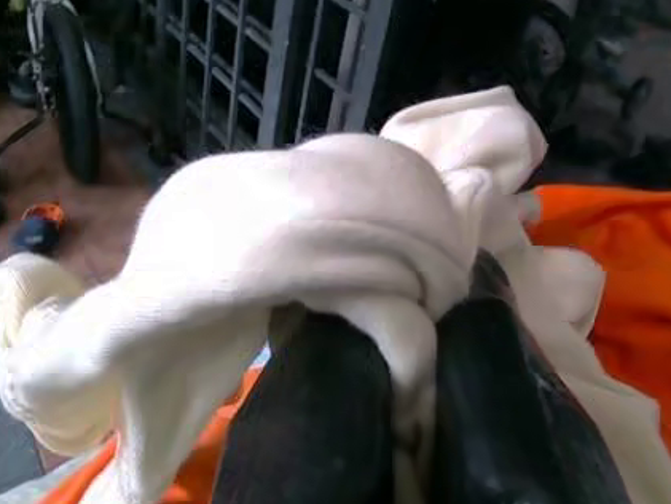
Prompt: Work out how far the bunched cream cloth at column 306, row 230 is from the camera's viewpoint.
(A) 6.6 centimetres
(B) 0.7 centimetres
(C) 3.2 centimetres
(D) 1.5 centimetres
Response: (A) 6.6 centimetres

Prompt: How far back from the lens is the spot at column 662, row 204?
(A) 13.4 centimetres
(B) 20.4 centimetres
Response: (B) 20.4 centimetres

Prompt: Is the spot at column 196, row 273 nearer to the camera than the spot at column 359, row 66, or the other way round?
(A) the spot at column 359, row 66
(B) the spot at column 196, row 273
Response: (B) the spot at column 196, row 273

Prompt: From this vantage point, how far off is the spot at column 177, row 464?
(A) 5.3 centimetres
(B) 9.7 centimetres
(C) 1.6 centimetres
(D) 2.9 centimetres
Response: (B) 9.7 centimetres

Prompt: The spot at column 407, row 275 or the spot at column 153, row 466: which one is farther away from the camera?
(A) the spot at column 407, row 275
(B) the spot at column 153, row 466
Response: (B) the spot at column 153, row 466

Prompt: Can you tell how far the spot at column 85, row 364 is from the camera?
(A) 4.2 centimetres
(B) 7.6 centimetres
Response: (B) 7.6 centimetres

